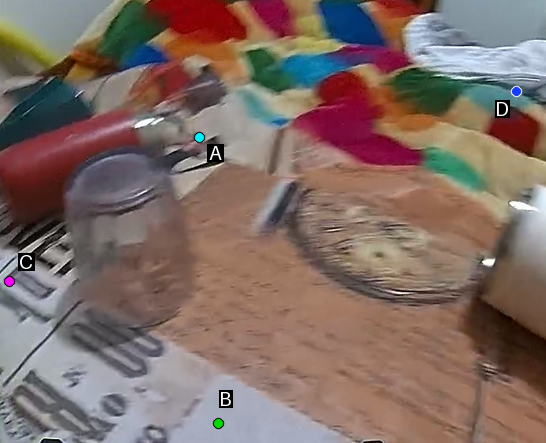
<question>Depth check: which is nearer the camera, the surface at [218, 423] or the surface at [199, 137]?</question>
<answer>the surface at [218, 423]</answer>
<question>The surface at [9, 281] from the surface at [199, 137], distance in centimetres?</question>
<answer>30 cm</answer>
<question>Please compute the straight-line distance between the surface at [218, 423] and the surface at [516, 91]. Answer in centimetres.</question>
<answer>73 cm</answer>
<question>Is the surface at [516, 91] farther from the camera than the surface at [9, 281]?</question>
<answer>yep</answer>
